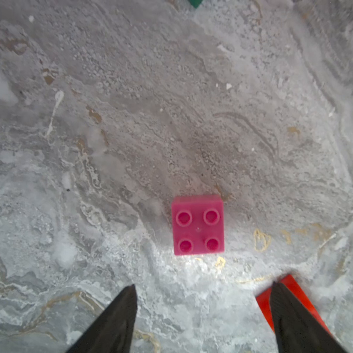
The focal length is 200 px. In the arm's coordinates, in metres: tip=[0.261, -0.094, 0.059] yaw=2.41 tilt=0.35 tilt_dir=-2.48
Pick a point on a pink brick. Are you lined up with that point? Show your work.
Pink brick: at (197, 226)
Spot straight below the gripper: (200, 248)
Error right in the image ≈ -0.002 m
Error up in the image ≈ 0.023 m
Image right, in the arm's axes = (cos(yaw), sin(yaw)) = (cos(2.41), sin(2.41)) = (-0.744, 0.668)
Image up, in the arm's axes = (-sin(yaw), cos(yaw)) = (-0.668, -0.744)
Move = error right · image right + error up · image up = -0.002 · (-0.744, 0.668) + 0.023 · (-0.668, -0.744) = (-0.014, -0.018) m
Goal = tip + move = (0.261, -0.094) + (-0.014, -0.018) = (0.247, -0.112) m
Distance to move = √((-0.014)² + (-0.018)²) = 0.023 m
Lined up (within 0.02 m)? 0.023 ≥ 0.02, so no
